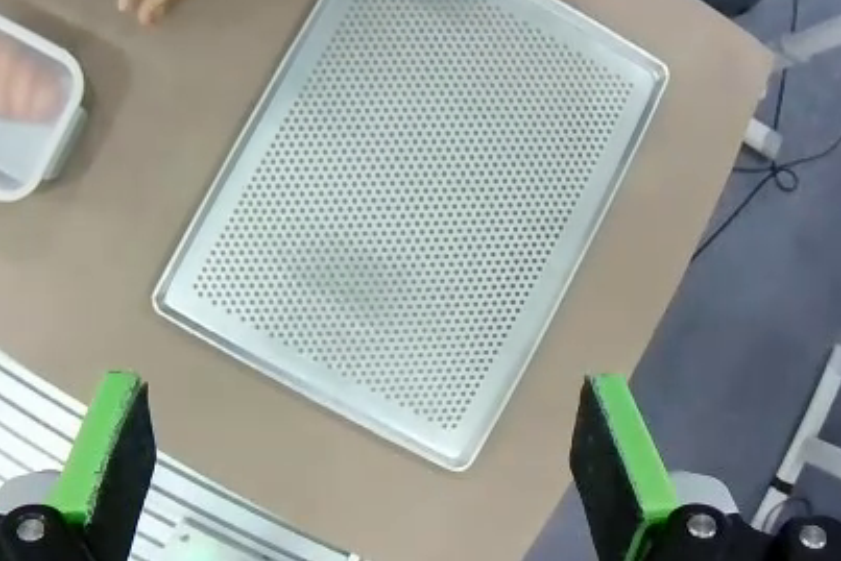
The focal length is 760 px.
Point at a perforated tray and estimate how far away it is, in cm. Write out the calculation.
Location: (380, 253)
Edge pixels: (260, 103), (572, 274)
Span in pixels = √((572 - 260)² + (274 - 103)²) = 356 px
Real span ≈ 30.8 cm
Distance from the camera = focal length · real span / span in pixels = 760 · 30.8 / 356 = 65.8 cm
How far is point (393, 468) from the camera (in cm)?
62.5
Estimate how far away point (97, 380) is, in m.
0.622
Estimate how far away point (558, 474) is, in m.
0.628
